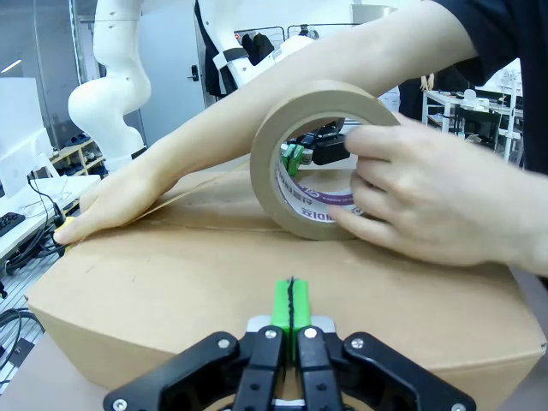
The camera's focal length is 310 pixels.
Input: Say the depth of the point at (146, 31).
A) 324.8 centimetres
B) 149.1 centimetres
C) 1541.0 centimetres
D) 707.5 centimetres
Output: A
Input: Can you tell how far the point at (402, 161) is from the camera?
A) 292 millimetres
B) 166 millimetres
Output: B
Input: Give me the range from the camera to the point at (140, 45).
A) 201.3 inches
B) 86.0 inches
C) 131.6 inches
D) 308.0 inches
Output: C
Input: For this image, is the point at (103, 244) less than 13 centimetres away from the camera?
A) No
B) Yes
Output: A
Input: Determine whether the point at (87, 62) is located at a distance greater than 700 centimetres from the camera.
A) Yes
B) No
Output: B
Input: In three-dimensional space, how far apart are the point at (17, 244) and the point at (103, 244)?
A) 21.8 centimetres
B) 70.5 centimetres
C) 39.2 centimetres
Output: B
